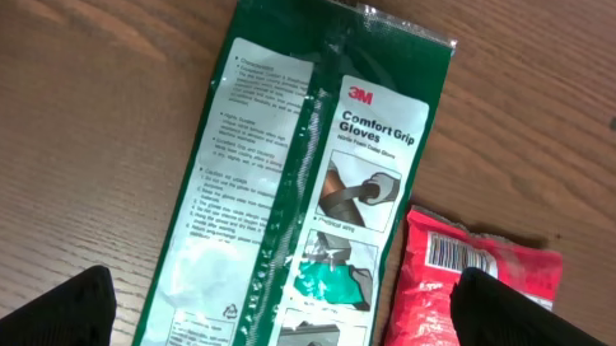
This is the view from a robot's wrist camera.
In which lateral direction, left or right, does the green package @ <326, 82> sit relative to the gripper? It's right for the green package @ <326, 82>.
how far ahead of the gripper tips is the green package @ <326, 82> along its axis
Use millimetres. About 168 millimetres, forward only.
